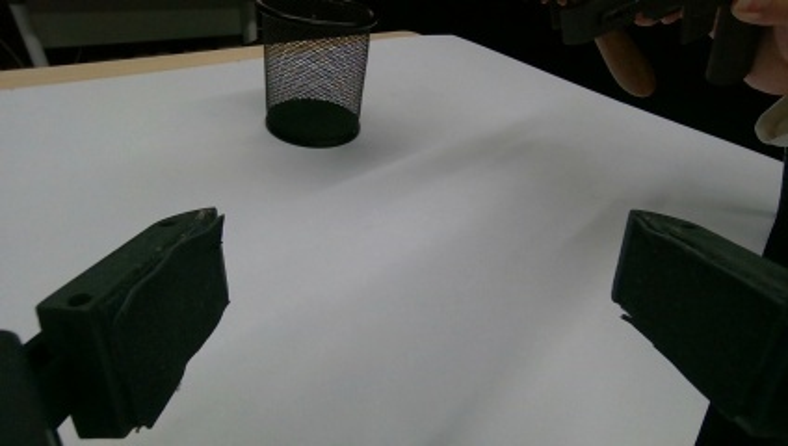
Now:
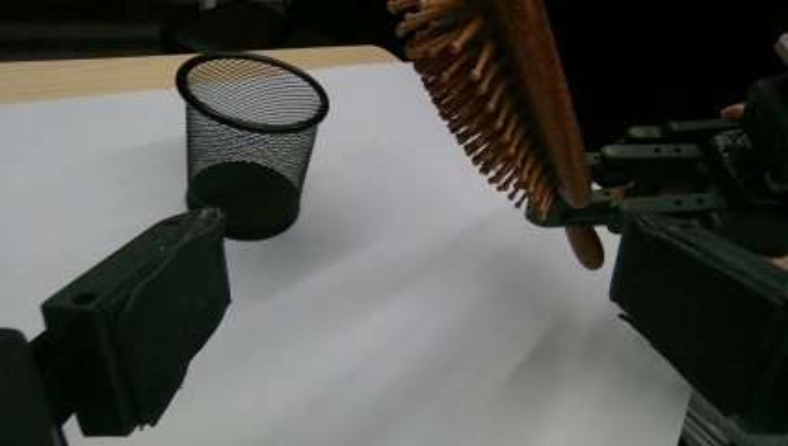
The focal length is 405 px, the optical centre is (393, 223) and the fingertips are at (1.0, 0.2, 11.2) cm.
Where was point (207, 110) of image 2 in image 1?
[280, 15]
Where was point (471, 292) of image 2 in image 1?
[515, 177]
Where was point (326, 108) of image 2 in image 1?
[376, 17]
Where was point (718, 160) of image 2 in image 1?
out of view
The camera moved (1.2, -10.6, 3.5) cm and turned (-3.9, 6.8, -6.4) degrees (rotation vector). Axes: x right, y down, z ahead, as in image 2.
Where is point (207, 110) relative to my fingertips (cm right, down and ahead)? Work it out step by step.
Same point in image 1: (280, 15)
Lens distortion: small
Without the rotation = (280, 15) rotated by (3.9, -6.8, 6.4) degrees = (248, -45)
Parallax in y = -45 − 110 = -155 px
Pixels from centre = -45 − 223 = -268 px
Depth = (focal length × move down − pixels from centre × move ahead) ÷ parallax = (405 × (-10.6) − (-268) × 3.5) ÷ (-155) = (-4293 − (-938)) ÷ (-155) = -3355 ÷ (-155) = 21.6 cm
Right of the camera = (x − centre x) × depth ÷ focal length = (207 − 393) × 21.6 ÷ 405 = -9.9 cm
Down from the camera = (y − centre y) × depth ÷ focal length = (110 − 223) × 21.6 ÷ 405 = -6.0 cm
From the fingertips = (right, down, depth) − fingertips = (-9.9, -6.0, 21.6) − (1.0, 0.2, 11.2) = (-10.9, -6.2, 10.4) cm
Would closing now pinch that exact spot? no
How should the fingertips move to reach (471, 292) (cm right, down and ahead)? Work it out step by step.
Same point in image 1: (515, 177)
Lens distortion: small
Without the rotation = (515, 177) rotated by (3.9, -6.8, 6.4) degrees = (471, 162)
Parallax in y = 162 − 292 = -130 px
Pixels from centre = 162 − 223 = -61 px
Depth = (focal length × move down − pixels from centre × move ahead) ÷ parallax = (405 × (-10.6) − (-61) × 3.5) ÷ (-130) = (-4293 − (-213.5)) ÷ (-130) = -4079.5 ÷ (-130) = 31.4 cm
Right of the camera = (x − centre x) × depth ÷ focal length = (471 − 393) × 31.4 ÷ 405 = 6.0 cm
Down from the camera = (y − centre y) × depth ÷ focal length = (292 − 223) × 31.4 ÷ 405 = 5.3 cm
From the fingertips = (right, down, depth) − fingertips = (6.0, 5.3, 31.4) − (1.0, 0.2, 11.2) = (5.0, 5.1, 20.2) cm
Would closing now pinch that exact spot? no
